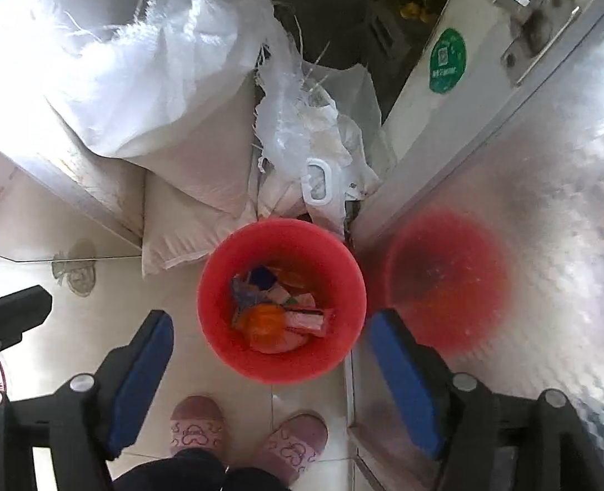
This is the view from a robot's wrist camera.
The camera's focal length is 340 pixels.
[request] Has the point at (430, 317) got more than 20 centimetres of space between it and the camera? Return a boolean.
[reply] true
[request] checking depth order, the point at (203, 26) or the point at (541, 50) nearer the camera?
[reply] point at (541, 50)
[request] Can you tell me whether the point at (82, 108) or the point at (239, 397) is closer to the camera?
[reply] point at (82, 108)
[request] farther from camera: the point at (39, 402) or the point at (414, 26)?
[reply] point at (414, 26)
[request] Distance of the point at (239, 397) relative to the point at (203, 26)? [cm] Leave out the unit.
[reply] 63.0
